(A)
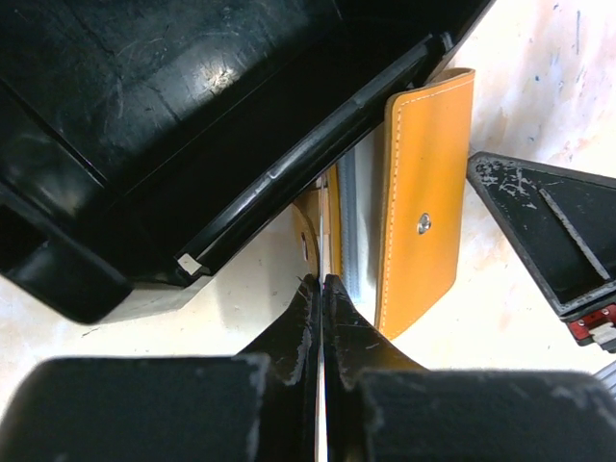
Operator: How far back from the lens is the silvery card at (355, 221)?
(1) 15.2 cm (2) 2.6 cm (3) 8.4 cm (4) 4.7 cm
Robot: (1)
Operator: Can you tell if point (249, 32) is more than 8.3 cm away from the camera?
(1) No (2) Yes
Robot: (2)
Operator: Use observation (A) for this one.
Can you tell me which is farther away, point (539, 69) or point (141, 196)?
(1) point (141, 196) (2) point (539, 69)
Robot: (2)
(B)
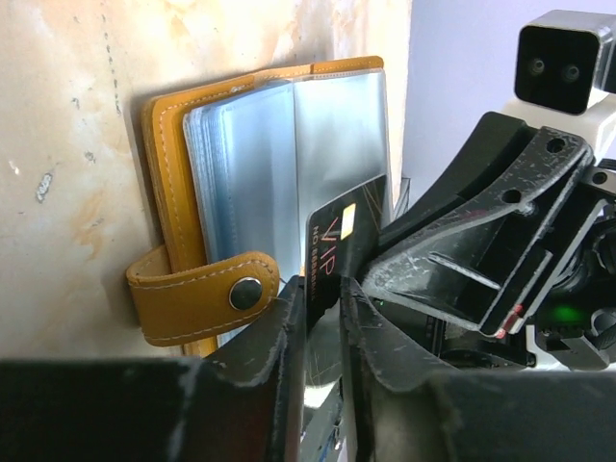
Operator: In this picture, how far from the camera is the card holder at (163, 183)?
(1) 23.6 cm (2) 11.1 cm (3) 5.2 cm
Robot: (2)
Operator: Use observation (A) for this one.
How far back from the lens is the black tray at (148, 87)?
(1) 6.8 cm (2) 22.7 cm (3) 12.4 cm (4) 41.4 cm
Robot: (3)
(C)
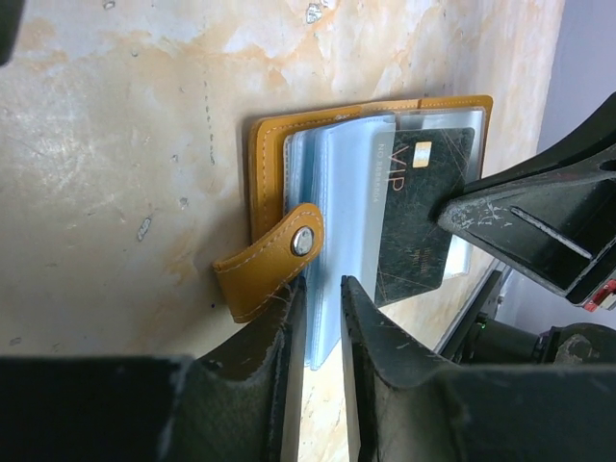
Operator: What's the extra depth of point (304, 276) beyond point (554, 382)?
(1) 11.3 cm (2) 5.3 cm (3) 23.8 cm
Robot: (1)
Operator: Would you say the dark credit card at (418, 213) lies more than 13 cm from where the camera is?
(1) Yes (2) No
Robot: (1)
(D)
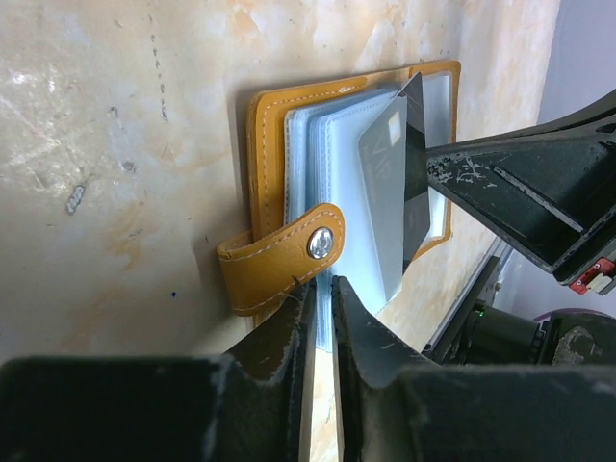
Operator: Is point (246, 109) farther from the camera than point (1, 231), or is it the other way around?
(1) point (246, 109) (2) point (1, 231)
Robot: (1)
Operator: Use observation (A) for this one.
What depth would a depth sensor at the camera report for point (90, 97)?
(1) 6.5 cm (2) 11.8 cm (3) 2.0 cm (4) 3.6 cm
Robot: (2)
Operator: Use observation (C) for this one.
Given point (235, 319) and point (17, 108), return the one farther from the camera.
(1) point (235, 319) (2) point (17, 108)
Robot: (1)
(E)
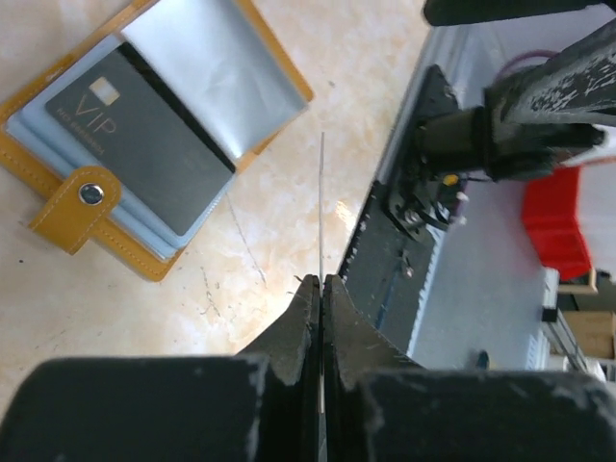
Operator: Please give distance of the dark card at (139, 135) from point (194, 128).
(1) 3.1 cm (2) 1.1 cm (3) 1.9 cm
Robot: (1)
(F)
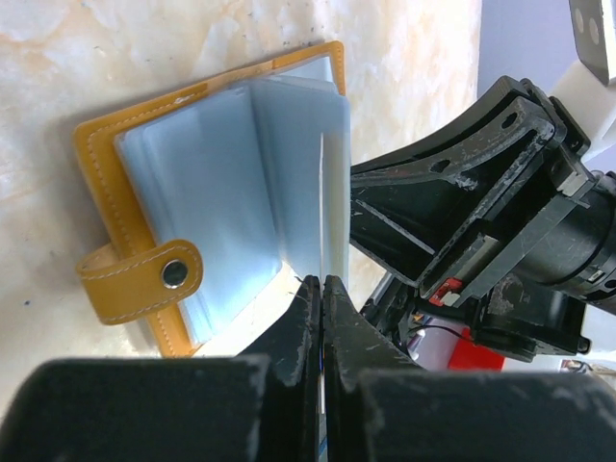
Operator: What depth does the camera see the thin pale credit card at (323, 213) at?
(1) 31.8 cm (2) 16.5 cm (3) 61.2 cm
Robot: (2)
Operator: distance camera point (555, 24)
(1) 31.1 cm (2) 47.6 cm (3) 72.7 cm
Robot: (2)
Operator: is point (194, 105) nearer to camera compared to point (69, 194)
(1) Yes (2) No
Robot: (2)
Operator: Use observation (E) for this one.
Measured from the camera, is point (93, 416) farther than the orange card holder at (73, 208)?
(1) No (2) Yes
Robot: (1)
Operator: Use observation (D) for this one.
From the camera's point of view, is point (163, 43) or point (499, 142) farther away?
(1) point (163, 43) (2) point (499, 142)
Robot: (2)
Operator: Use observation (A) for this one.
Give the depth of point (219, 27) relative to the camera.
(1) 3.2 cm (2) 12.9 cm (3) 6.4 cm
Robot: (2)
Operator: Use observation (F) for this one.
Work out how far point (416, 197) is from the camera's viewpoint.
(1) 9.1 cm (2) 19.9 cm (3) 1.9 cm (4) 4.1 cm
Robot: (2)
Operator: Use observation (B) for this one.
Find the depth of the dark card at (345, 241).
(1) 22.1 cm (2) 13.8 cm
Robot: (2)
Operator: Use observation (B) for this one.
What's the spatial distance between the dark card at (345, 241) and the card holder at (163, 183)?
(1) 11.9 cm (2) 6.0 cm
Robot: (2)
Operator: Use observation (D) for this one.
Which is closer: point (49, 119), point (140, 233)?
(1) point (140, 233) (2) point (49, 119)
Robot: (2)
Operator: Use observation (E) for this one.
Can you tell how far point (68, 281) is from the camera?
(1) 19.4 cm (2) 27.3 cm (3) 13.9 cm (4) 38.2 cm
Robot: (1)
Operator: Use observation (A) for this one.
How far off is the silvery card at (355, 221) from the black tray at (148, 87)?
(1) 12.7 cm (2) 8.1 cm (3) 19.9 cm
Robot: (2)
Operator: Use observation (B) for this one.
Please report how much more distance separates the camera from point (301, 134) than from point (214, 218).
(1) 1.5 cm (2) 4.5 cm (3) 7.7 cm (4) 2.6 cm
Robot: (2)
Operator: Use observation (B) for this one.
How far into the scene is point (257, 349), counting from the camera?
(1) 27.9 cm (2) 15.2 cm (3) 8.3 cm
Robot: (3)
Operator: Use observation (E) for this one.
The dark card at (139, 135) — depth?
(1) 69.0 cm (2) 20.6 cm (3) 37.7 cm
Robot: (2)
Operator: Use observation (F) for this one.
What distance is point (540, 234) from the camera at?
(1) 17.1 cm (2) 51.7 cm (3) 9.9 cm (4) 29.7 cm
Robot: (1)
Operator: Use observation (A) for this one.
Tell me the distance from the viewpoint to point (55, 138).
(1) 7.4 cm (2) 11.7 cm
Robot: (2)
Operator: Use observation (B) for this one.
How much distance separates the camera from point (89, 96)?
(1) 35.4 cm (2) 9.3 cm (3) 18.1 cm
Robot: (2)
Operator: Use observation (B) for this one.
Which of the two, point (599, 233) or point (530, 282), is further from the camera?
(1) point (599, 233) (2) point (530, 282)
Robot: (1)
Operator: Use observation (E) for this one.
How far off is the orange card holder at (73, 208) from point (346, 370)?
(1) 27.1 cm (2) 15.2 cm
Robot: (2)
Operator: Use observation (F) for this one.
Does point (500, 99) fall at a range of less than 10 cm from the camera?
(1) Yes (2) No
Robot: (2)
